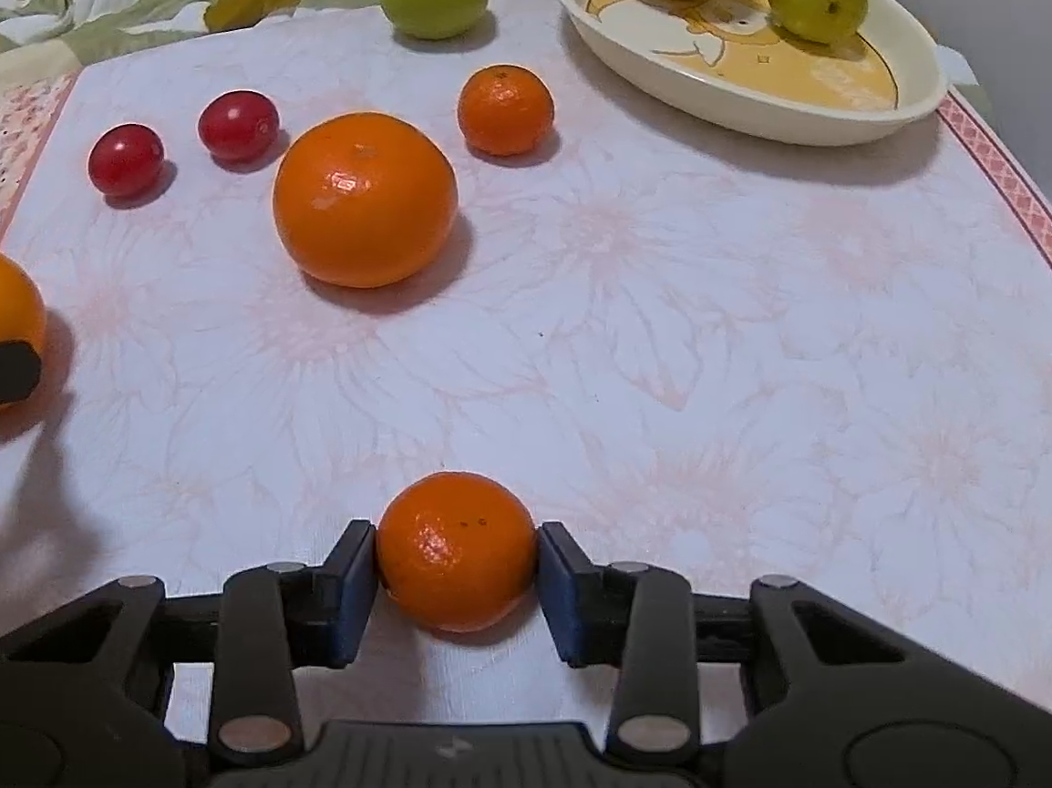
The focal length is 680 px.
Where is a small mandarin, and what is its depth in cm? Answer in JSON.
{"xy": [457, 545], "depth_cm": 12.9}
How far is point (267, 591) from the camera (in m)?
0.092
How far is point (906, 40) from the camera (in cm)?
26.2
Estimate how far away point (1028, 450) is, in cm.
17.1
